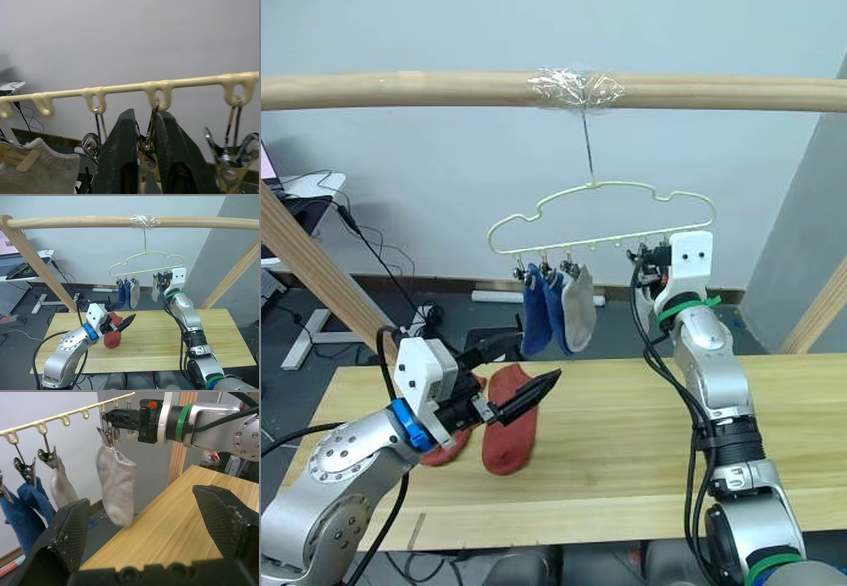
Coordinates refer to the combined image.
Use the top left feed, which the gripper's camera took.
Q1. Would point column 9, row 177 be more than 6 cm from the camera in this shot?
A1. Yes.

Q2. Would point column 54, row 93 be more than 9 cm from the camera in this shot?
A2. Yes.

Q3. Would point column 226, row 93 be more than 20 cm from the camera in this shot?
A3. No.

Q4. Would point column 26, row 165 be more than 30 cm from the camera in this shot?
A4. No.

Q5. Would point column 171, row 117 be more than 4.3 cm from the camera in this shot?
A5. Yes.

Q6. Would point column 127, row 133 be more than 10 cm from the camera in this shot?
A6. No.

